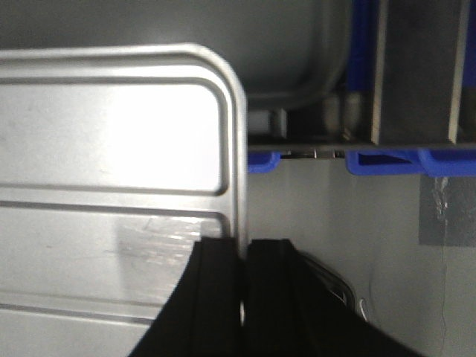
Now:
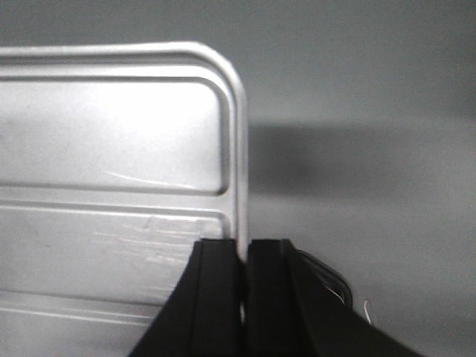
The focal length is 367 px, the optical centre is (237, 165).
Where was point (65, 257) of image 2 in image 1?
[66, 259]
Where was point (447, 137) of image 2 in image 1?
hidden
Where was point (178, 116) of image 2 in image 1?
[179, 120]
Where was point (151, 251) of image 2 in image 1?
[151, 253]
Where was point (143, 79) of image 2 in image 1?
[144, 84]
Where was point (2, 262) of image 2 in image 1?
[4, 264]
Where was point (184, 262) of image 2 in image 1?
[184, 262]
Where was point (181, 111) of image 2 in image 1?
[182, 115]
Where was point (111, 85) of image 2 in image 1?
[112, 89]
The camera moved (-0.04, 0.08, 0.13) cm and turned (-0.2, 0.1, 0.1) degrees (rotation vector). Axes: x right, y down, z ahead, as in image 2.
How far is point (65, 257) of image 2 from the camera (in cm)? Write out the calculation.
In image 1: (66, 259)
Lens distortion: small
Corrected for the turn = (66, 259) rotated by (0.2, -0.1, -0.1) degrees = (66, 258)
Disparity in x = 66 - 65 = 1 px, too small to triangulate
Estimated depth ≈ 14.9 cm
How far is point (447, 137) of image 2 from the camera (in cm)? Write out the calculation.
In image 1: hidden, so can't triangulate
Estimated depth ≈ 93.4 cm
